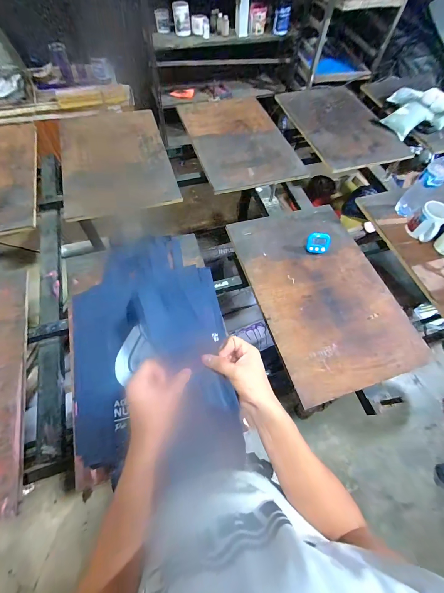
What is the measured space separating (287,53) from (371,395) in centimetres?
252.2

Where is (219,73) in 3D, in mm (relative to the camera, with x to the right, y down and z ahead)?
(-20, -1820, 2118)

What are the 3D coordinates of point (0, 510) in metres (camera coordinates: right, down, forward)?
(-0.437, 0.423, 0.511)

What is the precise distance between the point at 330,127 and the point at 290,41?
128.2 cm

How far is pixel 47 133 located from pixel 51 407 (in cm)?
117.9

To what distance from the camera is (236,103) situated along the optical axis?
1.289 m

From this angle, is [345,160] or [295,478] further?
[345,160]

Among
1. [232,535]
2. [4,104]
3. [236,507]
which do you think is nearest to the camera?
[232,535]

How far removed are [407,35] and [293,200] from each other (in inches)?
71.68

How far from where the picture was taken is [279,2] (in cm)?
181.5

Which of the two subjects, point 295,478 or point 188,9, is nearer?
point 295,478

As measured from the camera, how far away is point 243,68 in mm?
2106

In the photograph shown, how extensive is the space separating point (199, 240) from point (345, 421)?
1.570 metres

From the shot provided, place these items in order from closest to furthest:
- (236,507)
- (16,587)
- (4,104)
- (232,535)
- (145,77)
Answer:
(232,535) → (236,507) → (16,587) → (4,104) → (145,77)

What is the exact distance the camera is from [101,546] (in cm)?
31.4

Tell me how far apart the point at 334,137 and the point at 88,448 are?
1.538 m

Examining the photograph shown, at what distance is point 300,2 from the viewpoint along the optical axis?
1.774m

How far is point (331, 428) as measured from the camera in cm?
144.0

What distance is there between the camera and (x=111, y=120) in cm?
118.3

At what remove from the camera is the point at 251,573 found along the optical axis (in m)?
0.245

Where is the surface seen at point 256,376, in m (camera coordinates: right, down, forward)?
(0.053, 0.124, 0.402)

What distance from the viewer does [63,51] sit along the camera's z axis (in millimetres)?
1696

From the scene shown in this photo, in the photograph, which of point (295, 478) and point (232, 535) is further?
point (295, 478)
